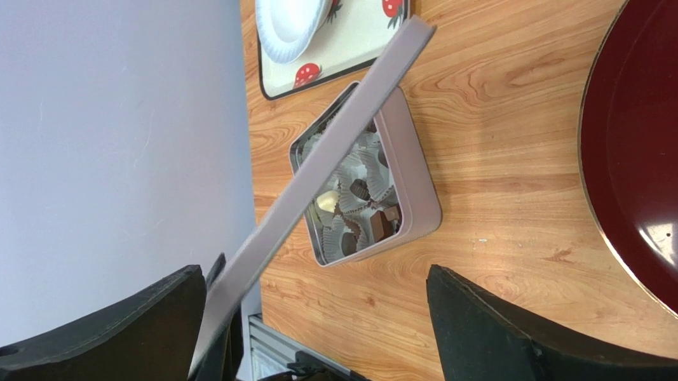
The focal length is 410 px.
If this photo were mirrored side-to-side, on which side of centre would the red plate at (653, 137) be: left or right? left
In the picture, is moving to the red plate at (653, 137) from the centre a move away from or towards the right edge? towards
